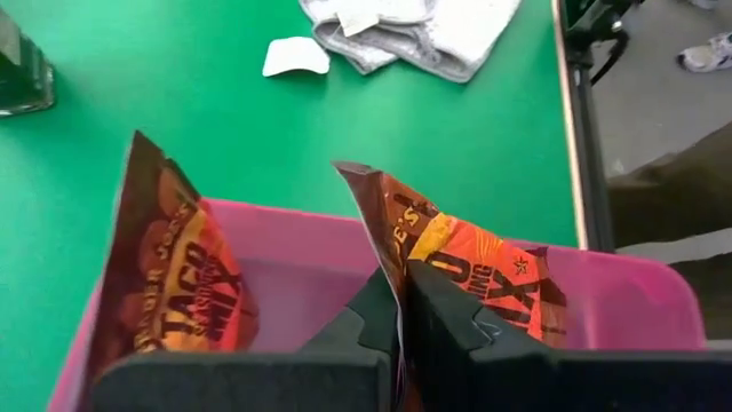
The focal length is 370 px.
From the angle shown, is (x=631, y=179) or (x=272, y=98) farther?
(x=631, y=179)

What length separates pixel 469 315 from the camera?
7.0 centimetres

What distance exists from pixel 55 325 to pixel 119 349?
0.144 m

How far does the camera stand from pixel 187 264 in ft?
0.431

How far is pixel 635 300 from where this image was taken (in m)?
0.183

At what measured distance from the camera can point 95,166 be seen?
23.2 centimetres

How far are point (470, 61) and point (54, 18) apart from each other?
0.307 m

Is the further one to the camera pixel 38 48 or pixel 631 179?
pixel 631 179

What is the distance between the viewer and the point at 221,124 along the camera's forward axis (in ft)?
0.832

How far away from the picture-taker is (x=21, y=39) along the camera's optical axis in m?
0.223

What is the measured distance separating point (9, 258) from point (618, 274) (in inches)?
12.89

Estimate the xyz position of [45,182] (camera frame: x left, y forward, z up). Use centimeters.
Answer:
(19.9, 22.5, 1.7)

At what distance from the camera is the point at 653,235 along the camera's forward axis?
725mm

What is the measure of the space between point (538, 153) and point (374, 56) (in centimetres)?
14.2

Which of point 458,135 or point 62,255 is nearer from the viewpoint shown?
point 62,255

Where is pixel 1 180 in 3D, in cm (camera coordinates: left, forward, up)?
(22.2, 22.2, 1.8)

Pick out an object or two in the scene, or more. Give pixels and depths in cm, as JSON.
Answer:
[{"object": "pink bin", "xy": [641, 302], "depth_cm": 18.0}]

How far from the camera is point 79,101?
24.7cm
